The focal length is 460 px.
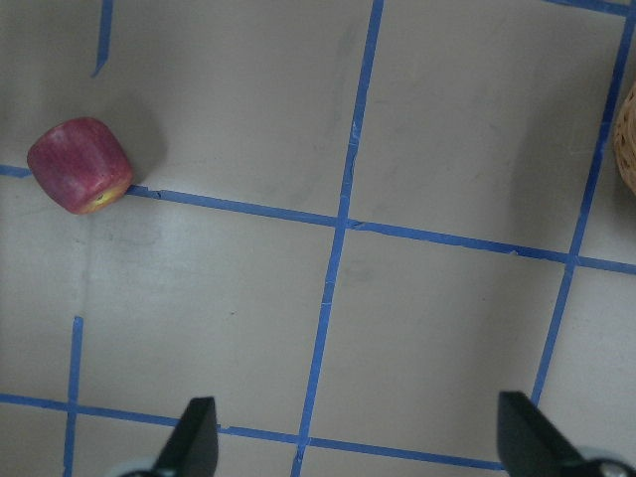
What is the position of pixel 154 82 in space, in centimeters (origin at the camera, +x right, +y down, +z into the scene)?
(-15.4, -14.5, 43.1)

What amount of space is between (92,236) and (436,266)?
13.46 inches

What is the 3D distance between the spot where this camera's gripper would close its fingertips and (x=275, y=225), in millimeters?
308

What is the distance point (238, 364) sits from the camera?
1.571 ft

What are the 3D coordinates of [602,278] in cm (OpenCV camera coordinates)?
(28.8, 4.1, 46.9)

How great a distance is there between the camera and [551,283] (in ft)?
1.539

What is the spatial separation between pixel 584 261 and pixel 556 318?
64 millimetres

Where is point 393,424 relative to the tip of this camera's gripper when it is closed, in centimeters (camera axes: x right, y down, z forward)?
(6.6, 14.1, 33.3)

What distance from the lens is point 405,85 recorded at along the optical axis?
433 mm

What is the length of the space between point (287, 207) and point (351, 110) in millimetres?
110

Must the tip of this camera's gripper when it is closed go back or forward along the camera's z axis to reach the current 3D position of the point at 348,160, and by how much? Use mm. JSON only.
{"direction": "forward", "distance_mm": 284}

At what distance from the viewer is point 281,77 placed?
16.95 inches

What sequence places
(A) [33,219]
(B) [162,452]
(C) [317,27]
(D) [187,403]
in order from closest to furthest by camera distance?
(B) [162,452]
(C) [317,27]
(A) [33,219]
(D) [187,403]

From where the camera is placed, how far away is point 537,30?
0.427 meters

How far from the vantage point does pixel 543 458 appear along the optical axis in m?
0.115

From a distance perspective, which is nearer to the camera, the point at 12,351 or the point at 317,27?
the point at 317,27

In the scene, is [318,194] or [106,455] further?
[106,455]

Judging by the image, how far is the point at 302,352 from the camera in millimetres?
478

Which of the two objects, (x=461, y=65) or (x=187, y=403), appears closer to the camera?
(x=461, y=65)

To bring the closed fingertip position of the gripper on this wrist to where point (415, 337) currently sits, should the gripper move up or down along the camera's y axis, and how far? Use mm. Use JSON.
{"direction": "down", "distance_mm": 44}

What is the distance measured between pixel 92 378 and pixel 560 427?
0.500 m

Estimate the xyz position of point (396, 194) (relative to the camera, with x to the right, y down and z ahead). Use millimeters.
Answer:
(74, -43, 451)

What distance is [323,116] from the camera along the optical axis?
437 mm

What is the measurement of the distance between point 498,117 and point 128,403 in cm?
47.2

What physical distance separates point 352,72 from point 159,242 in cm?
24.8

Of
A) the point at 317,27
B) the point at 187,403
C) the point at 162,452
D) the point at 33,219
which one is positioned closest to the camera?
the point at 162,452

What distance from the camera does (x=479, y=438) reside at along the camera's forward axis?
49.8 cm
